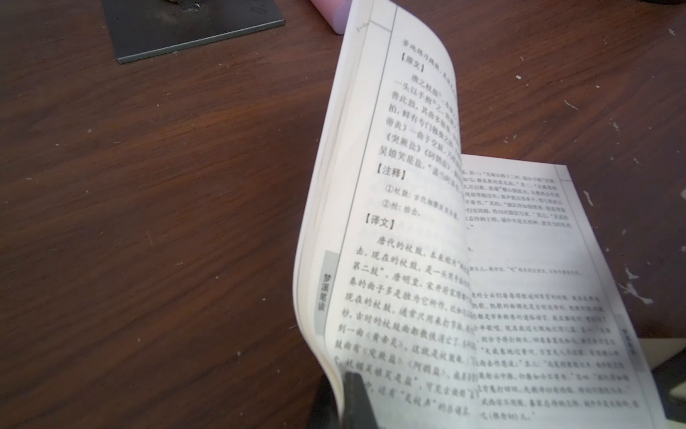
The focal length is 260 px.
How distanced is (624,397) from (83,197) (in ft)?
1.128

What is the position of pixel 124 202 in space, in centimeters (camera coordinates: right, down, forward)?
(-14.1, -0.7, 16.7)

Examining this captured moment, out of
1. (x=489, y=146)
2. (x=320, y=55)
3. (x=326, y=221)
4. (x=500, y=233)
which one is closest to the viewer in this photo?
(x=326, y=221)

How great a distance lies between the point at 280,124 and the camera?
0.201m

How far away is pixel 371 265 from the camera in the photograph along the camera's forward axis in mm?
102

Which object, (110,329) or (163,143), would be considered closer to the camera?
(110,329)

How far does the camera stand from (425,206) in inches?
4.42

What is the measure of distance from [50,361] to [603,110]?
429mm

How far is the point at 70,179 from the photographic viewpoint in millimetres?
171

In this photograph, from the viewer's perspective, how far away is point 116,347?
135mm

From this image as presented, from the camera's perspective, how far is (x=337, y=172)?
107 mm

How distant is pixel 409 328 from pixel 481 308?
0.275ft

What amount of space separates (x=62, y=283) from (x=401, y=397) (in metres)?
0.190

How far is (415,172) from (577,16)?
13.48 inches

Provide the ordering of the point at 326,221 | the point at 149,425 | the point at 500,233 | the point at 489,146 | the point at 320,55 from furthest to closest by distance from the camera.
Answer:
the point at 320,55 > the point at 489,146 > the point at 500,233 > the point at 149,425 > the point at 326,221

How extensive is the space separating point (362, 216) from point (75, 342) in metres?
0.165

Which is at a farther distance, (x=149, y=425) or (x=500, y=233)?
(x=500, y=233)

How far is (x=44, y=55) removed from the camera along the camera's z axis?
21.1cm

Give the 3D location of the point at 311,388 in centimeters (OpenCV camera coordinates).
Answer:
(-1.6, 8.6, 13.4)

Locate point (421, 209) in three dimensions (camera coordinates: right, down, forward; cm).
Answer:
(3.4, -0.2, 11.1)

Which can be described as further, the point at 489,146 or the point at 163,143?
the point at 489,146

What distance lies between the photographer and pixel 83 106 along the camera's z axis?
0.638 feet

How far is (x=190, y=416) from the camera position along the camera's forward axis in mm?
126
